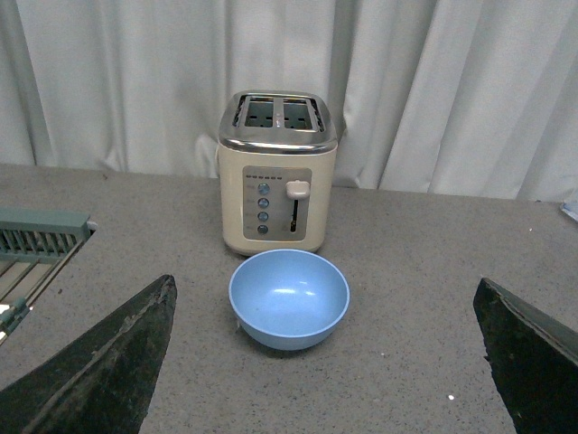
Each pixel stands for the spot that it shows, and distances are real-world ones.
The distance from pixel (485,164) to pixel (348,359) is 0.504 m.
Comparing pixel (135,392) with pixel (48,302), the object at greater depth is pixel (48,302).
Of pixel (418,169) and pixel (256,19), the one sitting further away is pixel (418,169).
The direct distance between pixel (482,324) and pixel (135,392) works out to 0.086 m.
